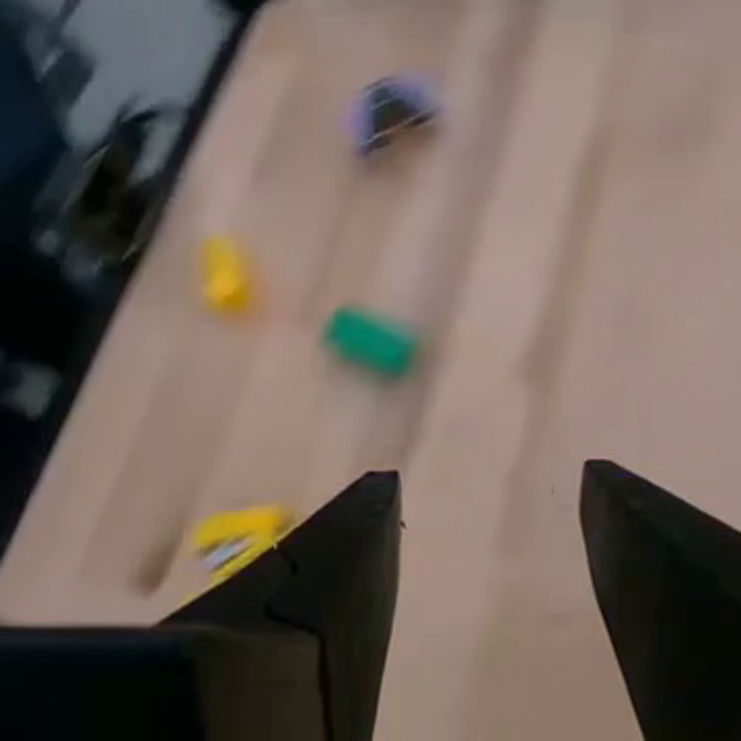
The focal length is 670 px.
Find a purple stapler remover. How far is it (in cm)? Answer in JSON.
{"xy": [394, 110], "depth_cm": 33.5}
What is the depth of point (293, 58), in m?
0.40
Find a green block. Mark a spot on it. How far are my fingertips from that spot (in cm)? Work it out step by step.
Where the fingertips would meet: at (490, 489), depth ≈ 10.9 cm
Green block: at (371, 338), depth ≈ 28.2 cm
Ahead = object depth - fingertip depth = 28.2 - 10.9 = 17.3 cm
Right of the fingertips ≈ -3.3 cm
Down from the fingertips ≈ -3.4 cm
Straight-line distance = √(ahead² + right² + down²) = √(17.3² + (-3.3)² + (-3.4)²) = 17.9 cm
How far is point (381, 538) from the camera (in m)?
0.08
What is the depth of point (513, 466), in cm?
26.4
